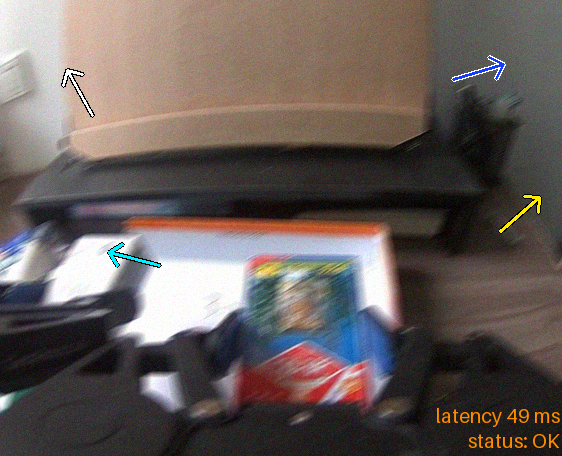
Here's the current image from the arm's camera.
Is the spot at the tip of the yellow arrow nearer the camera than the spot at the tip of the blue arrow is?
No
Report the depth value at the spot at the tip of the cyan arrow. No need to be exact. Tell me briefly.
I'd say 17 cm.
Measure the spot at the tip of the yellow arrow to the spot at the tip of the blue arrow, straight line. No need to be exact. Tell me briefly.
My estimate is 29 cm.
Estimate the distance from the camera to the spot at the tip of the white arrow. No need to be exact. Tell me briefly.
27 cm or so.
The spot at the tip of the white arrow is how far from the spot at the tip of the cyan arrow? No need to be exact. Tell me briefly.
My estimate is 26 cm.
